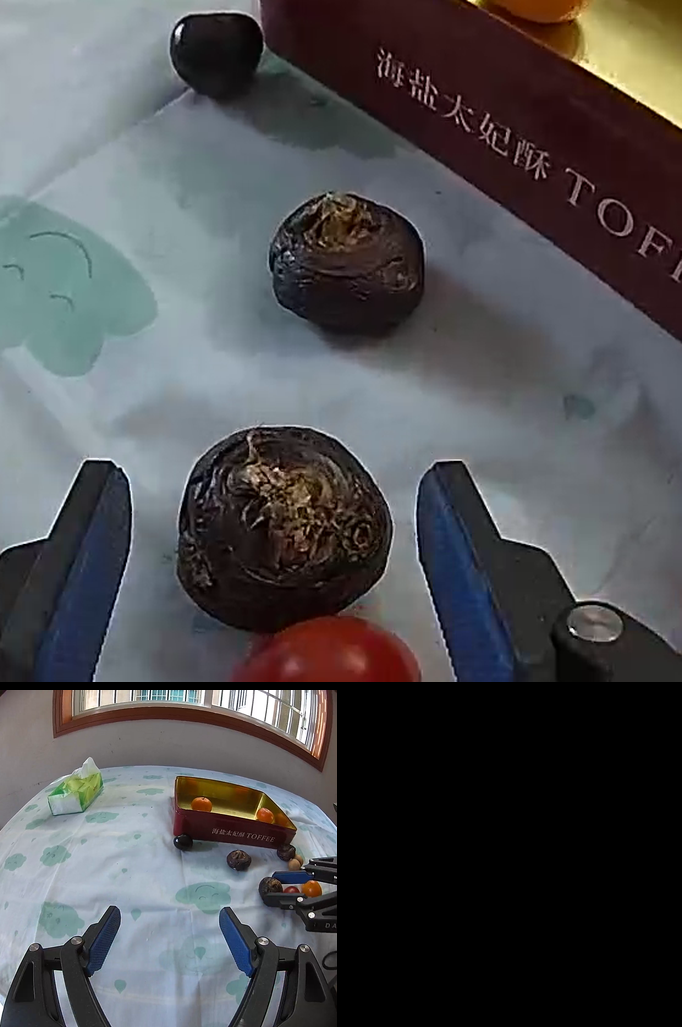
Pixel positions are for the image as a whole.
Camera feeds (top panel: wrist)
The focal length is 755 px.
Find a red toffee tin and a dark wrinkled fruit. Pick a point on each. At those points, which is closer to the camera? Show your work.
Red toffee tin: pixel (582, 189), depth ≈ 16.1 cm
Dark wrinkled fruit: pixel (284, 524), depth ≈ 11.9 cm
Comparison: 11.9 < 16.1
Answer: dark wrinkled fruit
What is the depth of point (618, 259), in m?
0.164
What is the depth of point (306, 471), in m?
0.127
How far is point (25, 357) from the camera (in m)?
0.169
